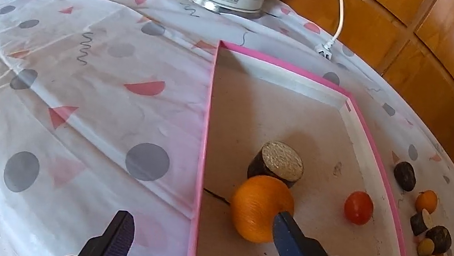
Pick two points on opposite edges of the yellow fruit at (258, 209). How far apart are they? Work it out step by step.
True span ≈ 3.9 cm
Edge pixels: (239, 233), (281, 181)
Span in pixels = √((281 − 239)² + (233 − 181)²) = 67 px
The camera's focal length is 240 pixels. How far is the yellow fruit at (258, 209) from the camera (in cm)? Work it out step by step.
Distance = focal length × true span / span in pixels = 240 × 3.9 / 67 = 14.0 cm
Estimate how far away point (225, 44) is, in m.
0.238
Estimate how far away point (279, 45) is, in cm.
30.7
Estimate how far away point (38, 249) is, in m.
0.112
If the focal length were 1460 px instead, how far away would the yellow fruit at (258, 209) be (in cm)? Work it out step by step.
Distance = focal length × true span / span in pixels = 1460 × 3.9 / 67 = 85.0 cm
